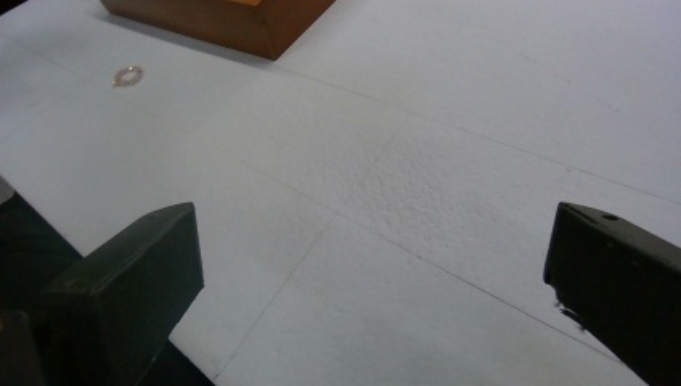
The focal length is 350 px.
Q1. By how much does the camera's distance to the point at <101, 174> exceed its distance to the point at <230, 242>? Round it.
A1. 0.05 m

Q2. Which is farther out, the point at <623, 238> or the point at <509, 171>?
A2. the point at <509, 171>

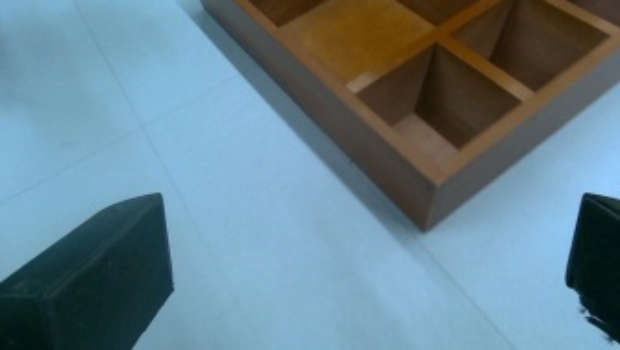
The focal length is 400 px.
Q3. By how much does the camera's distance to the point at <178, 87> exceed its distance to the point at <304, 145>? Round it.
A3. 0.04 m

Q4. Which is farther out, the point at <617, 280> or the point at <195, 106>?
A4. the point at <195, 106>

